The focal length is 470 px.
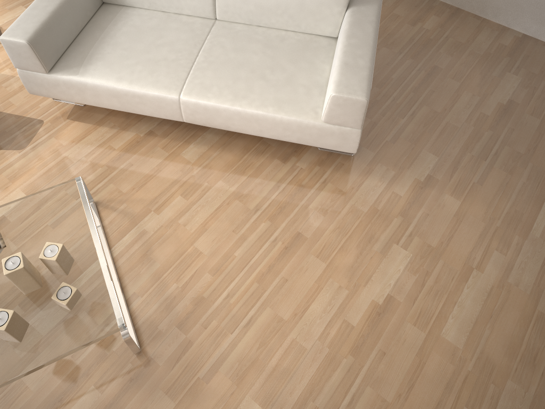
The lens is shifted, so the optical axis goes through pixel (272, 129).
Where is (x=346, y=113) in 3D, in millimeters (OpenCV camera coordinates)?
(326, -74, 2063)

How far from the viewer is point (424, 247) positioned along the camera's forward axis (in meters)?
2.17

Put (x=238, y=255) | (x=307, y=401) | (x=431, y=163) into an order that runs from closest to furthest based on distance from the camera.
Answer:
(x=307, y=401) → (x=238, y=255) → (x=431, y=163)

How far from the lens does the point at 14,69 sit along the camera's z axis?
2909 mm

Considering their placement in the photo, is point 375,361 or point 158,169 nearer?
point 375,361

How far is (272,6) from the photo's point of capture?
2.47 meters

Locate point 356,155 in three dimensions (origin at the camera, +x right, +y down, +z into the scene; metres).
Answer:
(0.45, 0.14, 2.51)

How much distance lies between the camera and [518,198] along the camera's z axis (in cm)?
235

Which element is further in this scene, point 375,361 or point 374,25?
point 374,25

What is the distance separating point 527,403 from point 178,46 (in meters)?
2.19

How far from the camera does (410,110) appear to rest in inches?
107

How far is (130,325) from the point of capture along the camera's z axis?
75.5 inches

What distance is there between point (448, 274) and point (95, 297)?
1.49 m

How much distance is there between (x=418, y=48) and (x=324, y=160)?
116 centimetres

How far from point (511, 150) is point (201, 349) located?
1.89m

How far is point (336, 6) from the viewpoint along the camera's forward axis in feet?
7.88

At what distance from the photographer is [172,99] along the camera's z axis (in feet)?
7.45

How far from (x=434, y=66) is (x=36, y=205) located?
2.38 meters

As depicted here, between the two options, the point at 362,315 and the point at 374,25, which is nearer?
the point at 362,315

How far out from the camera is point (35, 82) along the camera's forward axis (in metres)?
2.41

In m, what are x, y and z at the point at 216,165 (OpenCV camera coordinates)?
(-0.30, 0.19, 2.46)

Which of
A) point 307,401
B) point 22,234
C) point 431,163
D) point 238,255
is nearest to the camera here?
point 307,401

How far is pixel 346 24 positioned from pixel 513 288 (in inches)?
56.3
